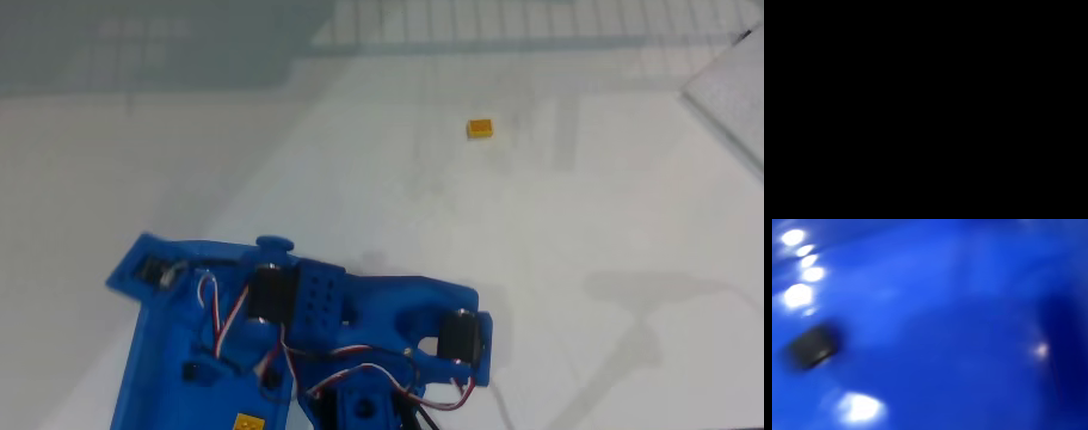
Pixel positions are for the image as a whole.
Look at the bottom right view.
Q: How wide is the black brick near <812, 346> where the fingers would close on it? Reply in plain English.
A: It's about 0.013 m across.
Q: The black brick near <812, 346> — how long is it? Reply in plain English.
A: I'd say 0.023 m.
